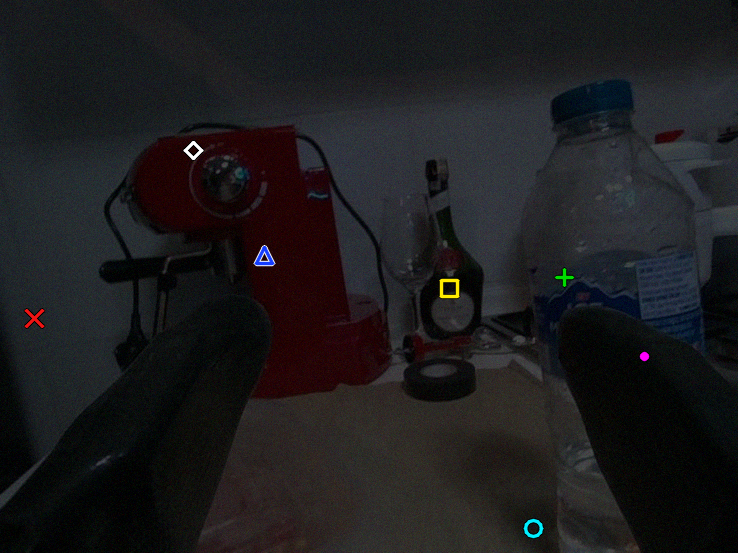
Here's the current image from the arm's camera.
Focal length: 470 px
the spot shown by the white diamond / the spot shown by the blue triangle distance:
0.122 m
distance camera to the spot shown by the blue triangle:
0.482 m
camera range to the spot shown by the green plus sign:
0.172 m
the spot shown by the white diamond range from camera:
0.457 m
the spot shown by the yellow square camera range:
0.601 m
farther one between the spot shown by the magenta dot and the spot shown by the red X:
the spot shown by the red X
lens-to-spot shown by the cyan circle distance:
0.248 m
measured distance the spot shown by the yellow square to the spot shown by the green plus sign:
0.430 m
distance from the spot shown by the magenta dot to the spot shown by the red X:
0.765 m
